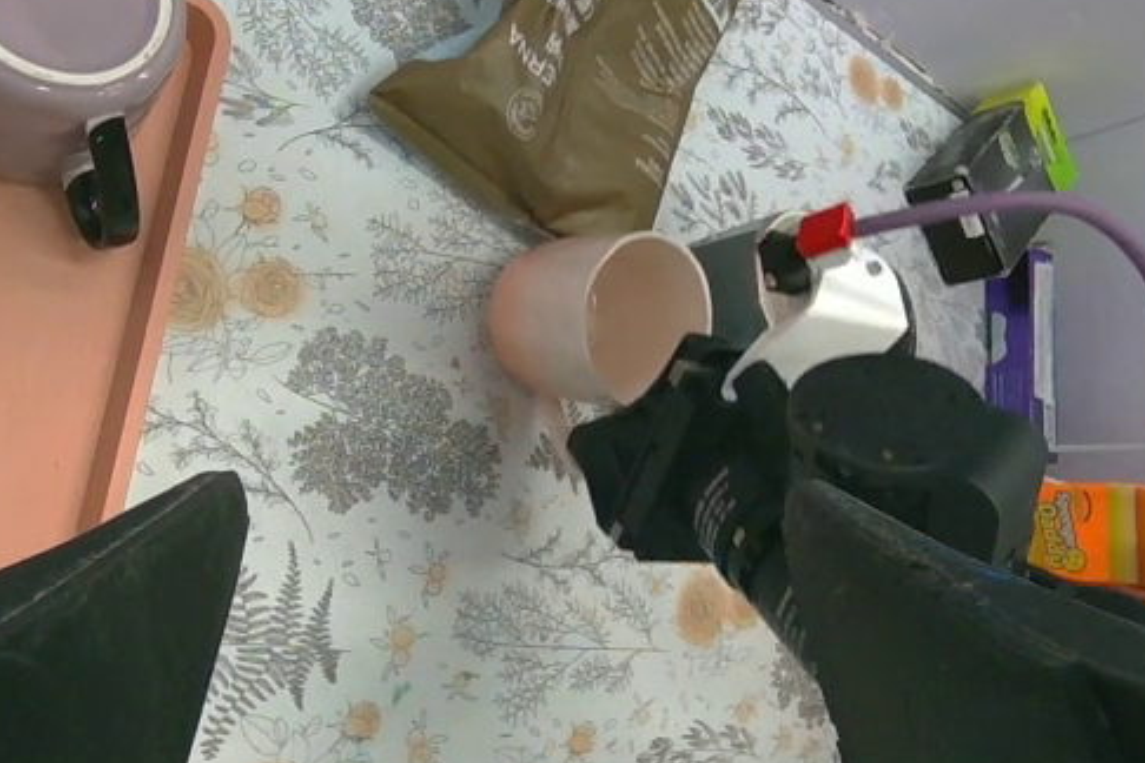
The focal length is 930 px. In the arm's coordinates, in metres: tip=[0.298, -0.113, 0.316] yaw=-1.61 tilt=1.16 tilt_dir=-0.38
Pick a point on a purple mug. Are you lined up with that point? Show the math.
Purple mug: pixel (38, 27)
Where the gripper would land if lowered vertically: (81, 522)
Offset right in the picture ≈ -0.049 m
Offset up in the picture ≈ 0.155 m
Picture right, in the arm's axes = (cos(yaw), sin(yaw)) = (cos(-1.61), sin(-1.61)) = (-0.039, -0.999)
Picture up, in the arm's axes = (-sin(yaw), cos(yaw)) = (0.999, -0.039)
Move = offset right * picture right + offset up * picture up = -0.049 * (-0.039, -0.999) + 0.155 * (0.999, -0.039) = (0.157, 0.043) m
Target = tip + move = (0.298, -0.113) + (0.157, 0.043) = (0.455, -0.070) m
Length of the move = sqrt(0.157^2 + 0.043^2) = 0.163 m
Lined up (within 0.02 m)? 0.163 >= 0.02, so no
